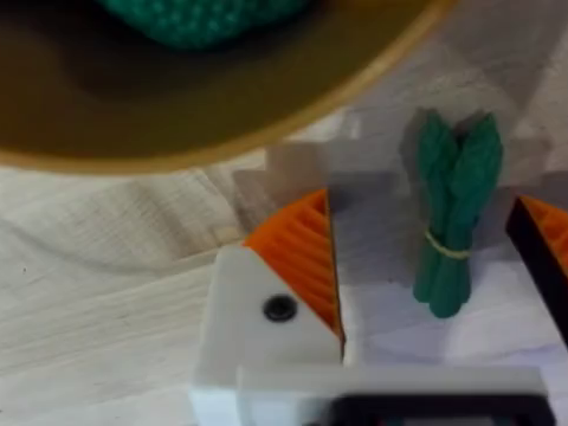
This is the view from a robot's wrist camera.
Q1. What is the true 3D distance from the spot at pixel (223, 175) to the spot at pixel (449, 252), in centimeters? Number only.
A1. 10.5

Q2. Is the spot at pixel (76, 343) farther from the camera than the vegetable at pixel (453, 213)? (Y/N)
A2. Y

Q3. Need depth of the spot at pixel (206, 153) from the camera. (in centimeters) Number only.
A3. 8.0

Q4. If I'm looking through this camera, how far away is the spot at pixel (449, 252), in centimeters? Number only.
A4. 18.1

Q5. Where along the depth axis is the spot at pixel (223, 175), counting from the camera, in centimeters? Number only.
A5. 19.4

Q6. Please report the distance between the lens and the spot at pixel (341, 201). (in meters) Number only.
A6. 0.197

